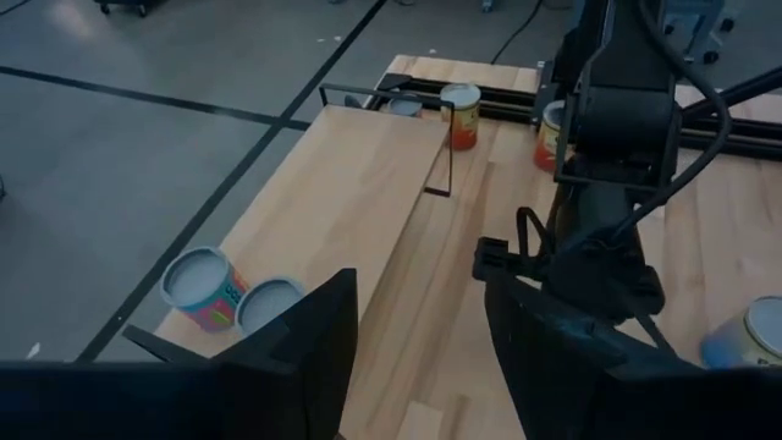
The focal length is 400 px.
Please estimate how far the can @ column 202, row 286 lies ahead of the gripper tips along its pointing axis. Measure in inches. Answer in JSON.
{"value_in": 9.0}

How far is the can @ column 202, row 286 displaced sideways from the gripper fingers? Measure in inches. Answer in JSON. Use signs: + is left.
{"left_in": 7.5}

